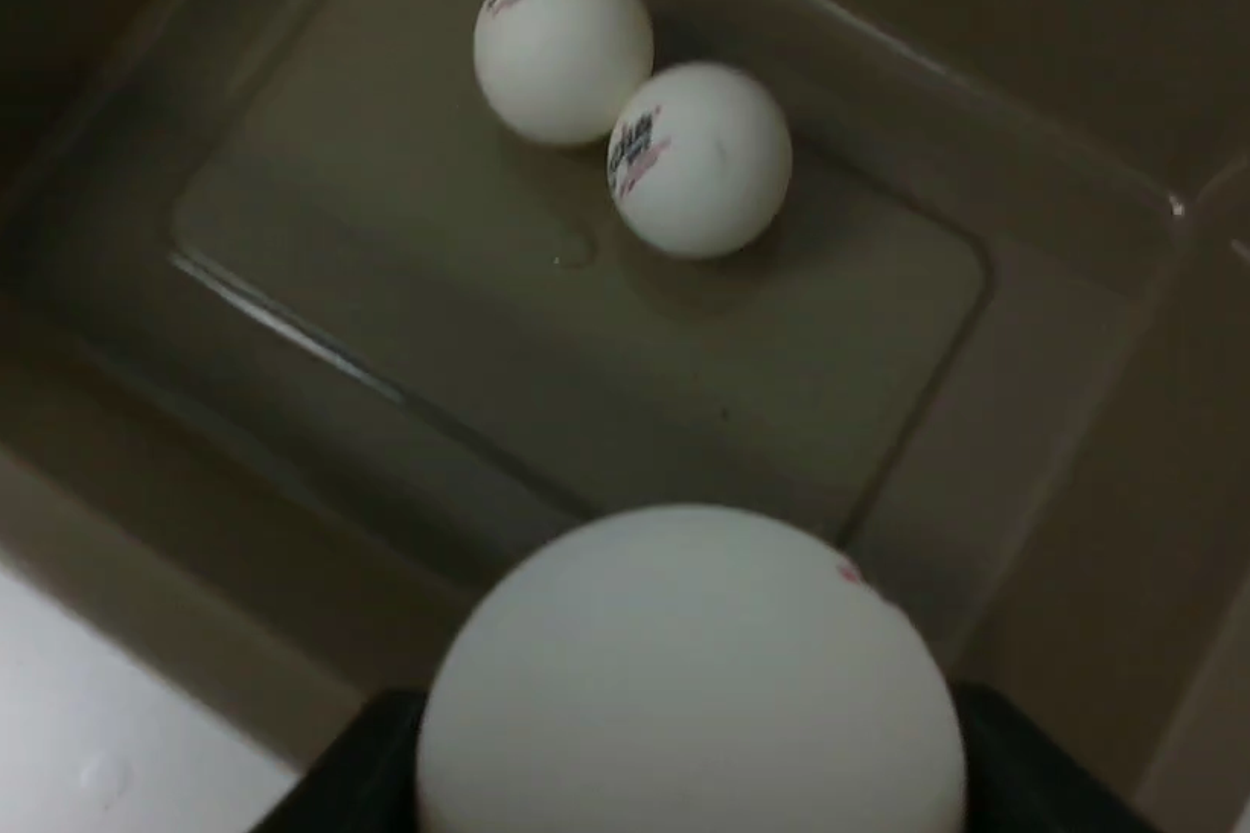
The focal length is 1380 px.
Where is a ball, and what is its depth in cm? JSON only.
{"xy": [688, 750], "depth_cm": 9.4}
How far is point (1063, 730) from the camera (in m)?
0.238
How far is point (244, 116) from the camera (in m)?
0.324
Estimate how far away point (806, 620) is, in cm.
10.1
